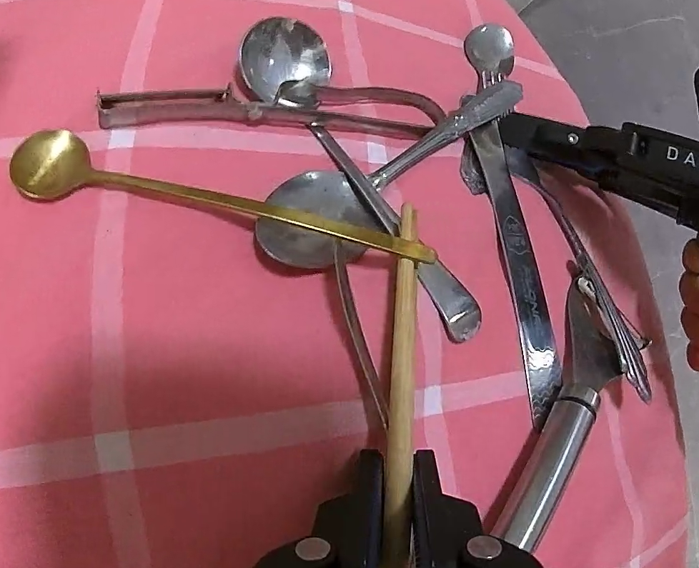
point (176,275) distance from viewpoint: 127 millimeters
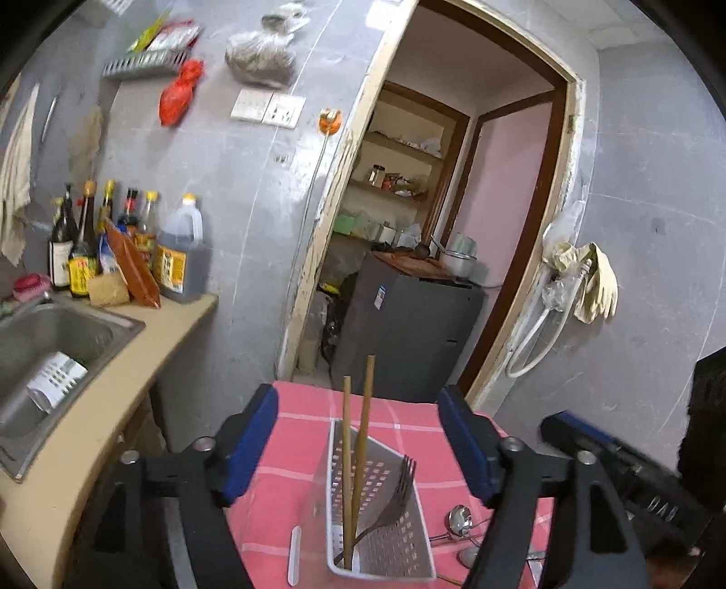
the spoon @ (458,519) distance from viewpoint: 271 millimeters
